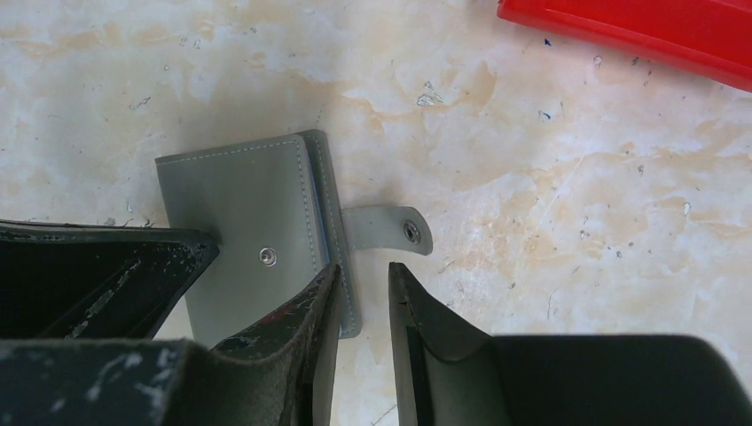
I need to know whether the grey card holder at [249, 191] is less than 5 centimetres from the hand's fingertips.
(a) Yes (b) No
(b)
